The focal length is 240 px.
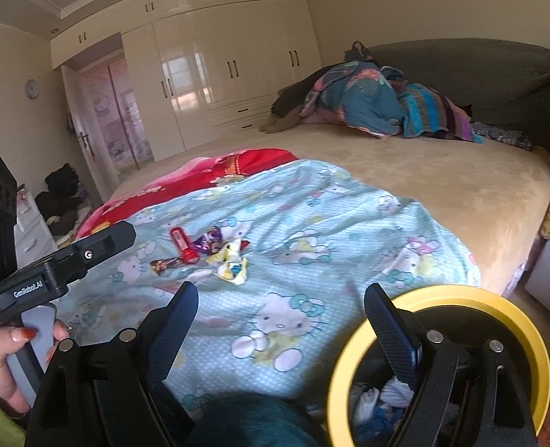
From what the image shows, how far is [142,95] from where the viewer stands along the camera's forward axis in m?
2.21

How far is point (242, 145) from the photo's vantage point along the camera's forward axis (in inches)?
57.89

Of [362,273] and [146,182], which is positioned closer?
[362,273]

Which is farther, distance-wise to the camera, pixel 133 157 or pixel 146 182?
pixel 133 157

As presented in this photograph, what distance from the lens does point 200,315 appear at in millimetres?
330

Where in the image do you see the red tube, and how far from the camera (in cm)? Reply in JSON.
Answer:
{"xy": [183, 245], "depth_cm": 46.4}

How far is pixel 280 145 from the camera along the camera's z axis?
1231 millimetres

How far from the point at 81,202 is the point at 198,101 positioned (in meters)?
1.71

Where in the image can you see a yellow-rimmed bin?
[497,317]

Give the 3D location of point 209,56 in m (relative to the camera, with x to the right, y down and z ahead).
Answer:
(-0.792, -1.960, 2.277)

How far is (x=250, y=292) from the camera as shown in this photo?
1.125ft

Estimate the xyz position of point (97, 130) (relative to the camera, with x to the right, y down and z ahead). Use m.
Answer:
(-2.723, -1.412, 2.752)

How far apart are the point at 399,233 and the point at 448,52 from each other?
5.271ft

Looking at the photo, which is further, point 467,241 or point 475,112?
point 475,112

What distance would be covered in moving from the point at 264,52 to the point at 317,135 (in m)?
2.04

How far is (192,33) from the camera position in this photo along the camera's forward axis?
2.06 m

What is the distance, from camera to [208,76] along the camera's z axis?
2.39 meters

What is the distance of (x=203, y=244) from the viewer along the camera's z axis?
1.551 ft

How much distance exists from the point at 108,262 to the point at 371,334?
0.58 meters
